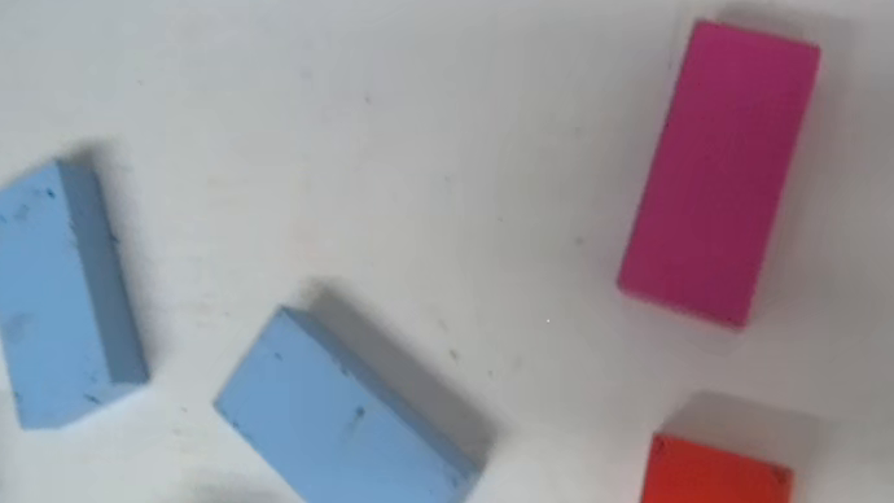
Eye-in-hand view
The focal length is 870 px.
Q1. The gripper's maximum opening is 1.1 cm. Is the magenta bar narrow enough to go between the fingers? Answer in JSON.
A1. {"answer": false}

Q2. Without touching the camera, which way should the magenta bar be moved sideways so that it's centred horizontally in the frame? Answer in JSON.
A2. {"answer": "left"}

